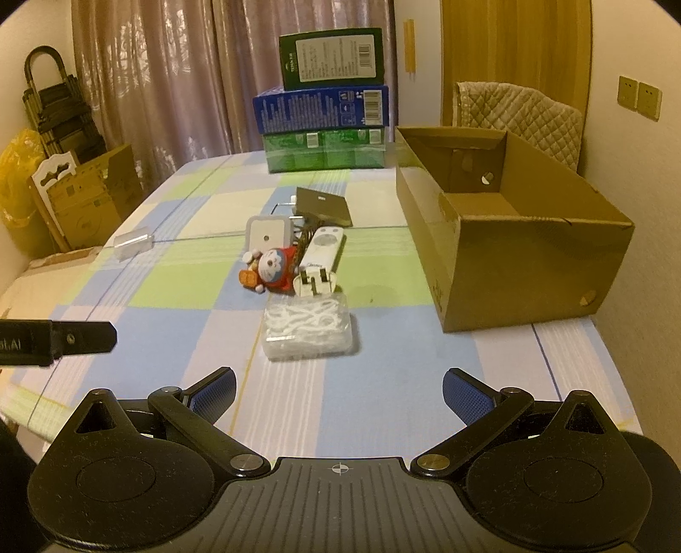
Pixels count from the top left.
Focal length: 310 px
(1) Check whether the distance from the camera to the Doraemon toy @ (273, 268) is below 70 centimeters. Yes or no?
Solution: yes
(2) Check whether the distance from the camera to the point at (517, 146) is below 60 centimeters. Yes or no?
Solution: yes
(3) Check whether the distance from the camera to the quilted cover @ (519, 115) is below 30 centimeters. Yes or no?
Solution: no
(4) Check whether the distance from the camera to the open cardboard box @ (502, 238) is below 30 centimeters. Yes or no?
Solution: yes
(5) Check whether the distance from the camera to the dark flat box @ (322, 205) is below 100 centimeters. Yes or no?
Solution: yes
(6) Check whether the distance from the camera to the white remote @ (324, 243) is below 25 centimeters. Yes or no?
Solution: no
